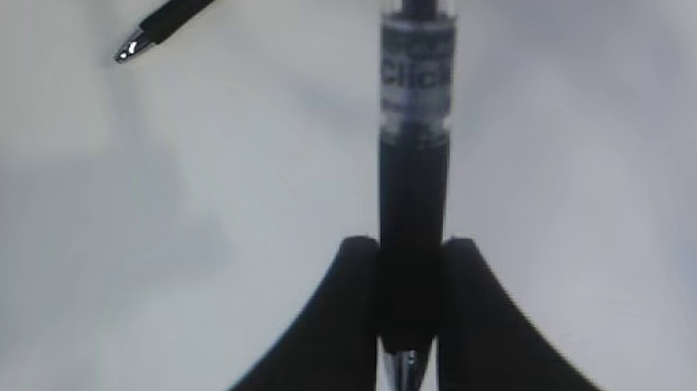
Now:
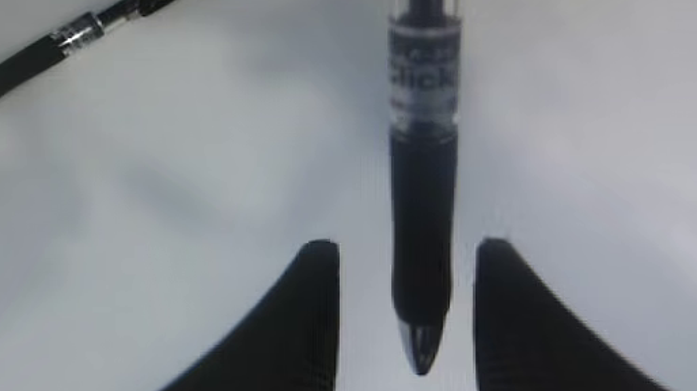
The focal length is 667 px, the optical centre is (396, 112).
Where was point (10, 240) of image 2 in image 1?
[200, 164]
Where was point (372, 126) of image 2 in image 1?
[532, 32]
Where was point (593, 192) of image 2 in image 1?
out of view
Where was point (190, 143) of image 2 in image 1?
[351, 62]
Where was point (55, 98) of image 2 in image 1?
[223, 28]
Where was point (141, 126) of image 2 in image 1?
[304, 50]
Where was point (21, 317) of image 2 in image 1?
[217, 232]
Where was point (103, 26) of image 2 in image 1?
out of view
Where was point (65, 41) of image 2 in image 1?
out of view
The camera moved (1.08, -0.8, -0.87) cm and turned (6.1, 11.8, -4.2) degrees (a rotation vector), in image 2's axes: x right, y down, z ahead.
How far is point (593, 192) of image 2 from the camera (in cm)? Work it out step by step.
In image 1: out of view, so can't triangulate
Depth by eye ≈ 36.1 cm
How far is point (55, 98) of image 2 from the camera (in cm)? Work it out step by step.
In image 1: (223, 28)
Lens distortion: small
Without the rotation = (223, 28) rotated by (-6.1, -11.8, 4.2) degrees = (73, 77)
Shift in y = 77 − 98 = -21 px
Pixels from centre = 77 − 112 = -35 px
Depth = (focal length × move down − pixels from centre × move ahead) ÷ shift = (667 × (-0.8) − (-35) × (-0.87)) ÷ (-21) = (-533.6 − 30.45) ÷ (-21) = -564.05 ÷ (-21) = 26.9 cm
